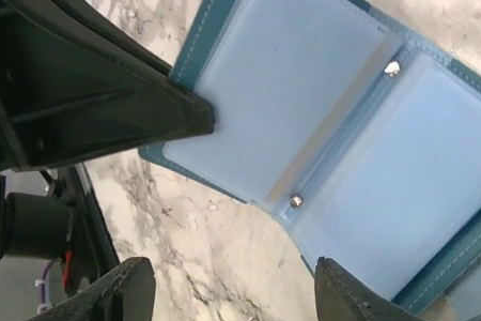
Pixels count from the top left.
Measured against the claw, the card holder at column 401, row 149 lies right.
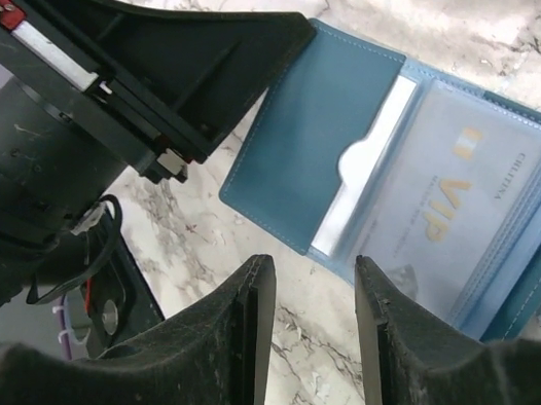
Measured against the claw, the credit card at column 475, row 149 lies right.
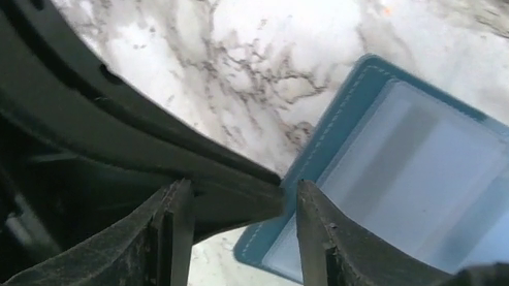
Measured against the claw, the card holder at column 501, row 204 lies right.
